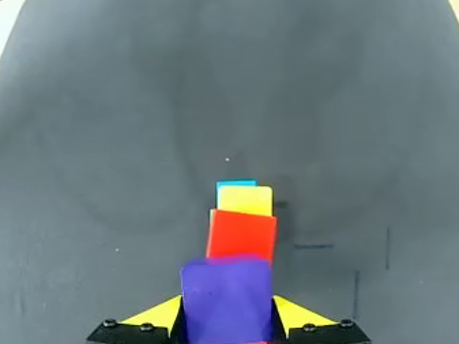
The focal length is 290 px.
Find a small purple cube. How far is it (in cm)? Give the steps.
Position in the image: (225, 290)
Endpoints: (183, 304), (272, 298)
Span in the image = sqrt((272 - 183)^2 + (304 - 298)^2) = 89 px
Physical span: about 3.4 cm
Distance from the camera = focal length * physical span / span in the image = 290 * 3.4 / 89 = 11.1 cm
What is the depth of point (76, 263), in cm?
24.4
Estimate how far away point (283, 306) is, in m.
0.103
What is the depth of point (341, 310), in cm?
23.9
